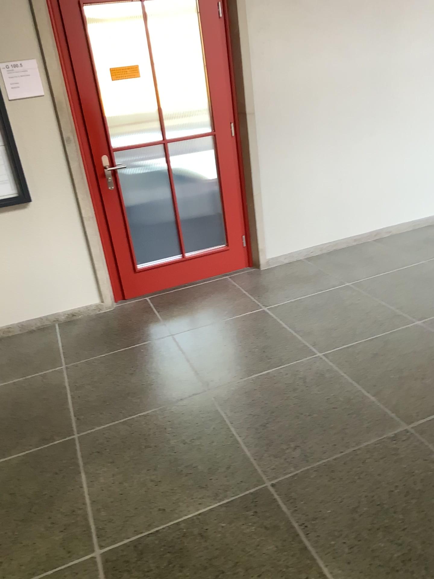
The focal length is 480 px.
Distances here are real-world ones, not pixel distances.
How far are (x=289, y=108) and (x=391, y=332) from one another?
1.86 metres

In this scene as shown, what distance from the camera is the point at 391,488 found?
181 centimetres

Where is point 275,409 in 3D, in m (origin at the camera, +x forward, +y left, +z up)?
(2.32, -0.28, -0.59)

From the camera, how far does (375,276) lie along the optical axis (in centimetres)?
356

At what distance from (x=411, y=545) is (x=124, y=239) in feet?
8.70

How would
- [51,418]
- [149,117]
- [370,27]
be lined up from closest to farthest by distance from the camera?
[51,418] < [149,117] < [370,27]

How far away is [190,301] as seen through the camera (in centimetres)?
355

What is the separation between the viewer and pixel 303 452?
6.67 feet

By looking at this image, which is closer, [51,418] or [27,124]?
[51,418]

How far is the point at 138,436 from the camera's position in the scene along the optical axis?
7.36ft

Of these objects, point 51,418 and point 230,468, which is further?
point 51,418

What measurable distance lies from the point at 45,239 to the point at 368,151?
8.76ft

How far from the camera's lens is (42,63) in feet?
9.61

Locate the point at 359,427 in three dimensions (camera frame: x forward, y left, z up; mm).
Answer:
(2137, -632, -623)

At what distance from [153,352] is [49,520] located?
1.21 metres

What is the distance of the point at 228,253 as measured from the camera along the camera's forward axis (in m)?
3.90

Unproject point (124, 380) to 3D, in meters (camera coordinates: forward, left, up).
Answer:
(2.69, 0.53, -0.52)

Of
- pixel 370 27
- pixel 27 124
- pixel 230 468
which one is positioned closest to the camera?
pixel 230 468

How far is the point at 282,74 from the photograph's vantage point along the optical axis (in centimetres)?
350

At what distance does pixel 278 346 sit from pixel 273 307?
500 millimetres

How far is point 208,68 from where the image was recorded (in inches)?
132

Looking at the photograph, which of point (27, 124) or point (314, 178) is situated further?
point (314, 178)

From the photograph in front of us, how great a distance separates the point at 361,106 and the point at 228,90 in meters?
1.13
